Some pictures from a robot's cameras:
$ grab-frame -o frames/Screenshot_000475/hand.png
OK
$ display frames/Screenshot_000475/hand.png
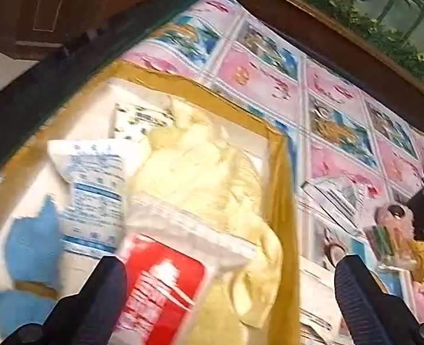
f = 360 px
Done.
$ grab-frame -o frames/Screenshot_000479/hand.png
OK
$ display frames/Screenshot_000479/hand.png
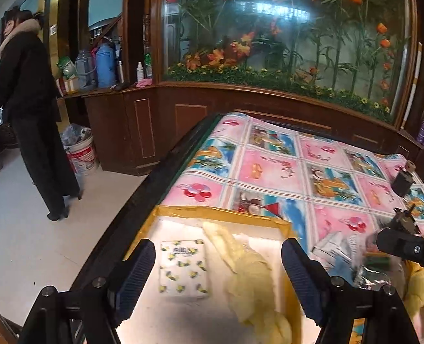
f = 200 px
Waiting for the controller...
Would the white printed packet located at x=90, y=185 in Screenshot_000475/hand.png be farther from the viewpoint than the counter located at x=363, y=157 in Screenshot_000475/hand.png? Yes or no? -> no
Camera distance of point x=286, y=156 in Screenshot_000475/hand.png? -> 33.2 centimeters
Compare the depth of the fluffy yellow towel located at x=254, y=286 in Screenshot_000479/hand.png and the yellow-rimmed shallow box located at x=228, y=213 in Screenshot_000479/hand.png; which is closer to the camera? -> the fluffy yellow towel
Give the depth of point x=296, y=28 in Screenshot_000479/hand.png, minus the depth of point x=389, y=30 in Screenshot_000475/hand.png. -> -38.6 centimeters
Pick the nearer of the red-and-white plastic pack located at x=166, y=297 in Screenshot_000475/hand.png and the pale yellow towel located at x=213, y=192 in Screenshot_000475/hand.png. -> the red-and-white plastic pack
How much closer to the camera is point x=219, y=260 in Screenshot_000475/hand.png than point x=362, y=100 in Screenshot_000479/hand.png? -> 87.9 centimeters
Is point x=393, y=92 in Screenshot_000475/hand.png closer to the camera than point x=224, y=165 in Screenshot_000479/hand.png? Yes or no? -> no
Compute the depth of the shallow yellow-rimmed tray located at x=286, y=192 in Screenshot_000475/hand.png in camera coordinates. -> 29.5 centimeters
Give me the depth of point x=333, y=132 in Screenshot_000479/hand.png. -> 118.2 centimeters
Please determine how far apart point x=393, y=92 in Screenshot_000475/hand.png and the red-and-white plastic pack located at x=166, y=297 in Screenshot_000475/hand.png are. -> 154.3 centimeters
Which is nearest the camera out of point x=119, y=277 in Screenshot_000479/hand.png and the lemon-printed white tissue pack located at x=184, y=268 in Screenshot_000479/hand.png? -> point x=119, y=277 in Screenshot_000479/hand.png
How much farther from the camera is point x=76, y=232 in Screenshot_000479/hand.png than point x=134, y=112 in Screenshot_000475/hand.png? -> 81.5 centimeters
